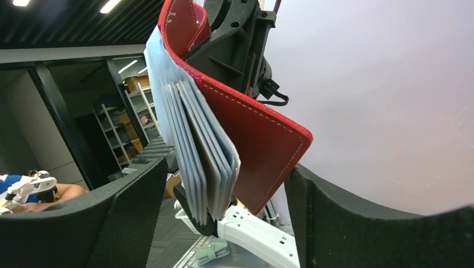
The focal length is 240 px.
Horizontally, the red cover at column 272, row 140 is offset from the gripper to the right.
